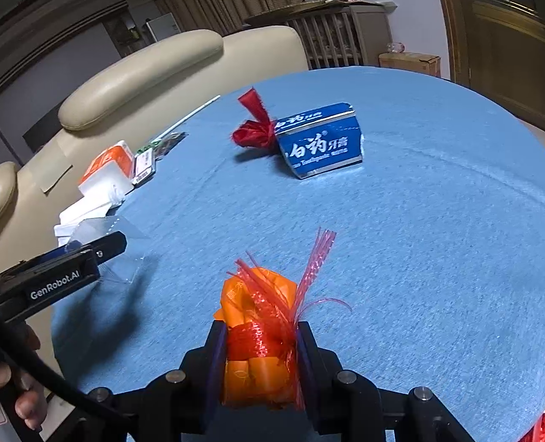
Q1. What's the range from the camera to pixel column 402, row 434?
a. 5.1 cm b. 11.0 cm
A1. a

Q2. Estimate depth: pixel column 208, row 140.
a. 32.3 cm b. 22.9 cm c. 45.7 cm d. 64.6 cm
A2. c

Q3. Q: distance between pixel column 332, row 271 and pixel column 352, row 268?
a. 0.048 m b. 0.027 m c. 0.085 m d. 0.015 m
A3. d

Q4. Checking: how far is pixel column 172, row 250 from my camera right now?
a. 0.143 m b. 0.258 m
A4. b

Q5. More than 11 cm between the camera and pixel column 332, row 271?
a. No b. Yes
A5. b

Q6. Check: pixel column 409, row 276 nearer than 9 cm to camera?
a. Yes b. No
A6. b

